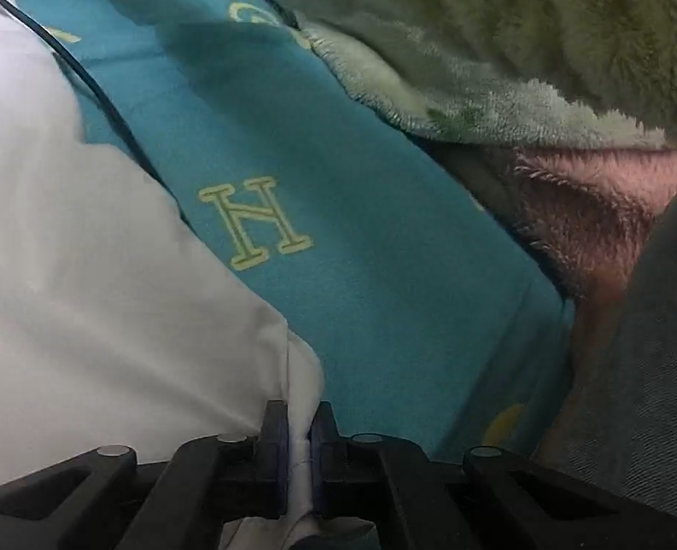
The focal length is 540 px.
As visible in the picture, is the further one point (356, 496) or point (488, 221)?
point (488, 221)

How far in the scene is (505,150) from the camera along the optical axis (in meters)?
0.358

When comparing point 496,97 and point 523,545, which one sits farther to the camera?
point 496,97

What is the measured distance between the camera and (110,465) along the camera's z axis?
88mm

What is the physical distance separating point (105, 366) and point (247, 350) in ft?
0.153

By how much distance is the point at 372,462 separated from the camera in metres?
0.106

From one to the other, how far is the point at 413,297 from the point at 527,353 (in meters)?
0.079

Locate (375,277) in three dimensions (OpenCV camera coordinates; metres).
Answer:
(0.018, 0.001, 0.261)

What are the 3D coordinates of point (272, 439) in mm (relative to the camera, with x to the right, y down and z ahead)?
(-14, 37, 117)

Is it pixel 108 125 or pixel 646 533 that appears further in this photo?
pixel 108 125

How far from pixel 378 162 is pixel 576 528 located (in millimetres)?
281

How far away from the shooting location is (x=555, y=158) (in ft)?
1.115

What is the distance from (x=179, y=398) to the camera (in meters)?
0.156

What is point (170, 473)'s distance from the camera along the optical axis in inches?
3.45

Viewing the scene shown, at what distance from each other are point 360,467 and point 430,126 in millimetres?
311

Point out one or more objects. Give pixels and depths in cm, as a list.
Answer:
- teal bed (366, 269): 26.2 cm

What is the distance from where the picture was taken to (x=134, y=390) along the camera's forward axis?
150 millimetres

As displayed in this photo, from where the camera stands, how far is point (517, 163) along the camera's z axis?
35.8 cm
